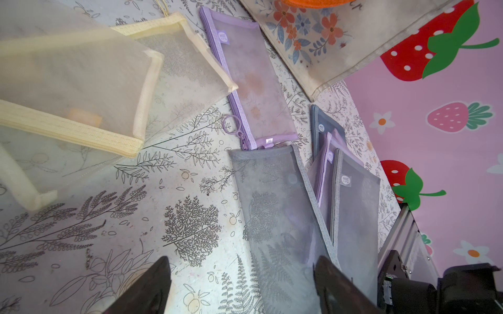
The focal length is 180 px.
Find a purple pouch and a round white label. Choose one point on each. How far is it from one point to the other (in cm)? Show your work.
Purple pouch: pixel (261, 110), depth ≈ 27.5 cm
Round white label: pixel (222, 35), depth ≈ 27.1 cm
Difference in the image plane ≈ 12.3 cm
Depth difference = 27.5 − 27.1 = 0.4 cm
Distance = √(difference in the image plane² + depth difference²) = √(12.3² + 0.4²) = 12.3 cm
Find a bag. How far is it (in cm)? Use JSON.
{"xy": [285, 232], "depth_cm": 23.7}
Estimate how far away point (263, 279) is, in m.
0.20
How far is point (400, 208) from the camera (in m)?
0.49
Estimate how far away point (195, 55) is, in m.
0.23
